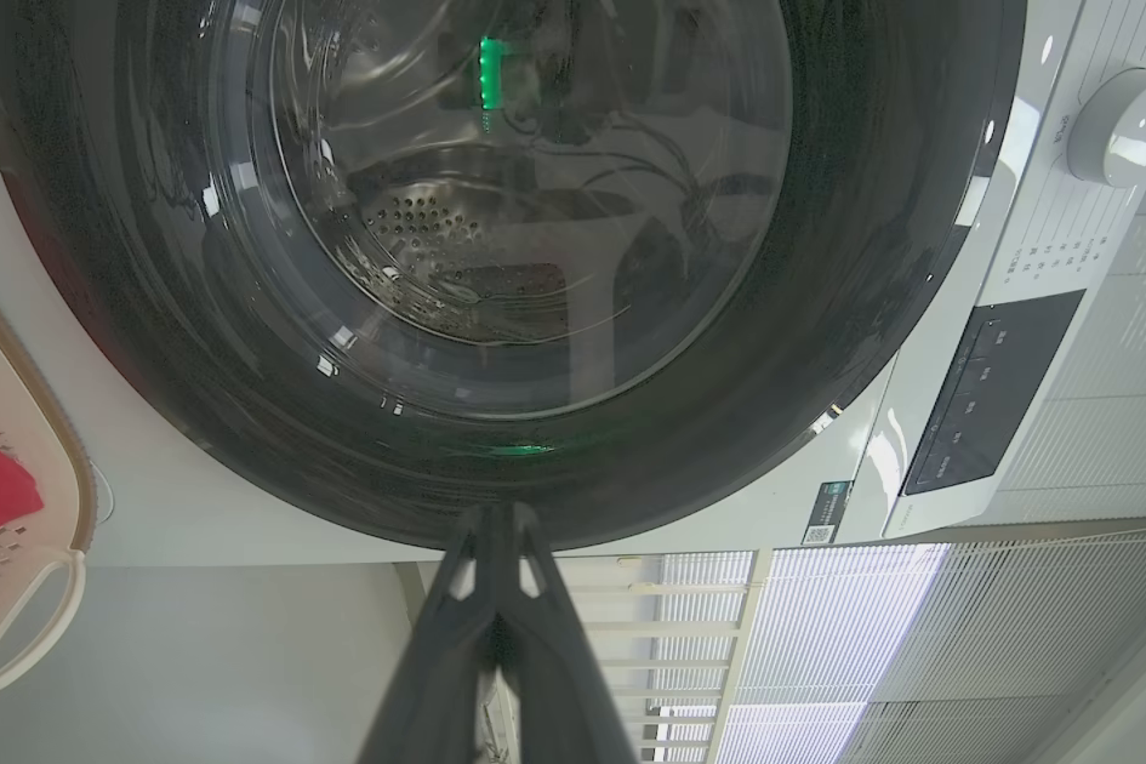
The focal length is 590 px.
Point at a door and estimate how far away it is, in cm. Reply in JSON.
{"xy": [83, 244], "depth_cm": 31.7}
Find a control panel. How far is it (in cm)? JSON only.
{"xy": [993, 387], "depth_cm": 39.8}
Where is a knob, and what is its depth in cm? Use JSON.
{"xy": [1127, 120], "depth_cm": 28.8}
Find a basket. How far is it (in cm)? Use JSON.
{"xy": [58, 485], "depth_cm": 42.0}
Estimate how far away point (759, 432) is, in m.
0.363
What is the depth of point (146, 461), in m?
0.442
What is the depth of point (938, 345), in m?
0.374
